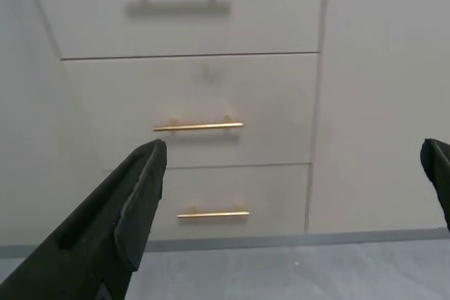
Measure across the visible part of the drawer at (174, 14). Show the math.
Actual span ≈ 40.0 cm
Endpoints: (46, 14), (319, 14)
Span in the image = 319 − 46 = 273 px
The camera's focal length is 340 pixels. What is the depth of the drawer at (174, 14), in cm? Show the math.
Depth = focal length × actual span ÷ span in the image = 340 × 40.0 ÷ 273 = 49.8 cm
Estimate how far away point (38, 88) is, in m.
0.56
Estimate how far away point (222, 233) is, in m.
0.83
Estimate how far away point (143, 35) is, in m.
0.51
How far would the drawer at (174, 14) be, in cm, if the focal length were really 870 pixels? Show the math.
Depth = focal length × actual span ÷ span in the image = 870 × 40.0 ÷ 273 = 127.5 cm
